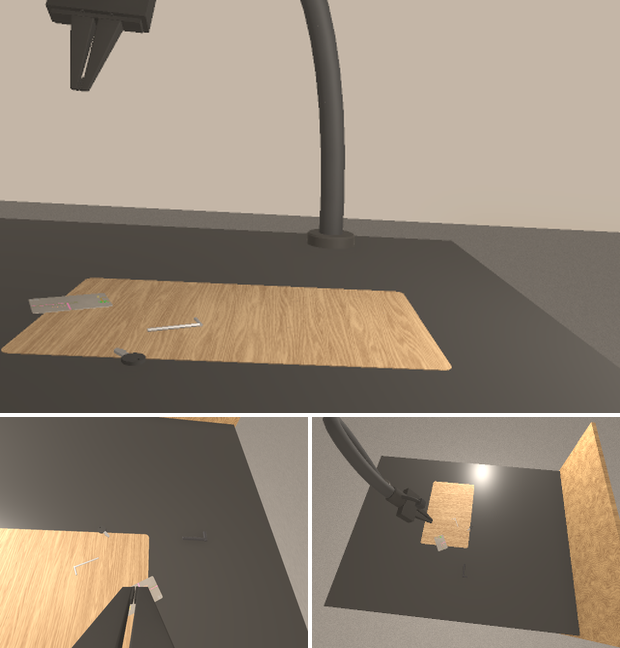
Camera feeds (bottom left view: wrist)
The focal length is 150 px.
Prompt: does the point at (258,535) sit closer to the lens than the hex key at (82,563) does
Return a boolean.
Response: false

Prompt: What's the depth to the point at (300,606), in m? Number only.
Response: 0.956

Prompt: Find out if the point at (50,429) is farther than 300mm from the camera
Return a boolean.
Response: true

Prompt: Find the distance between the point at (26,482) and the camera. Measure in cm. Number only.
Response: 45.3

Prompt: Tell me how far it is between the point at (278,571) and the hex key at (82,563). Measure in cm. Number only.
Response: 49.9

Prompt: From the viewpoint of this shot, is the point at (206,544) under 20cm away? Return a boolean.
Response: false

